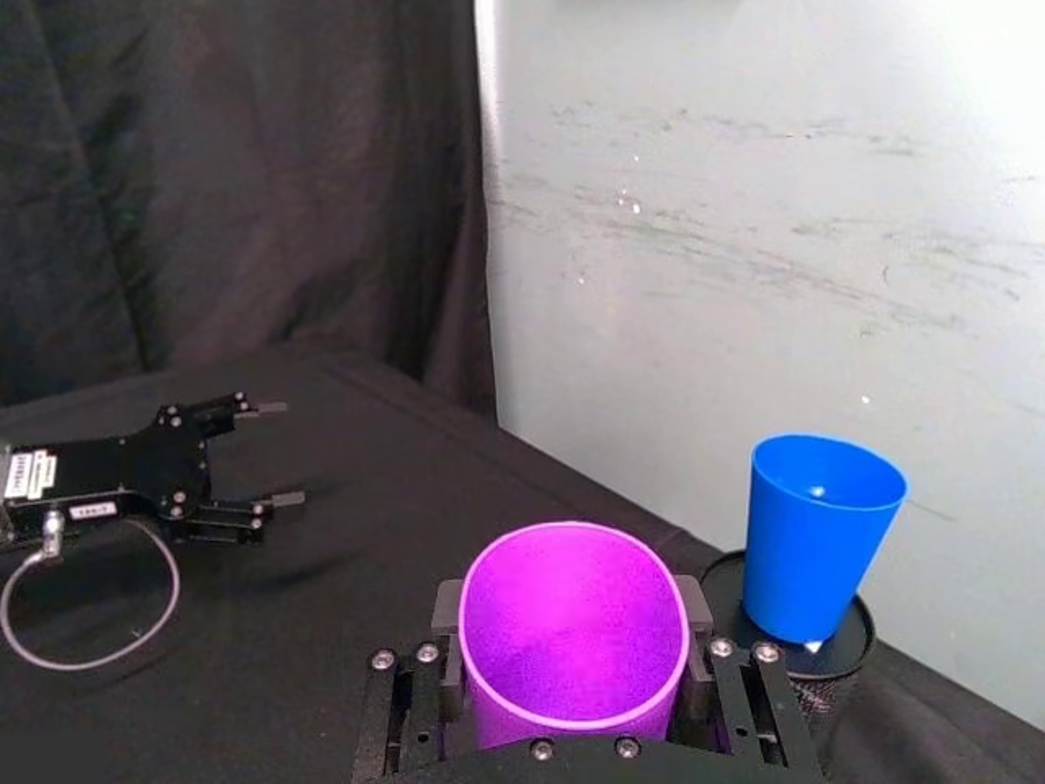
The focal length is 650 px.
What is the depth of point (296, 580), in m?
0.46
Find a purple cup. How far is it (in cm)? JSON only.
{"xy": [570, 637], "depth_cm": 17.0}
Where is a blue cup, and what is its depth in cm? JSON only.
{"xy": [817, 536], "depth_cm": 26.2}
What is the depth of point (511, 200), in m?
0.97
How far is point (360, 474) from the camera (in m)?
0.58
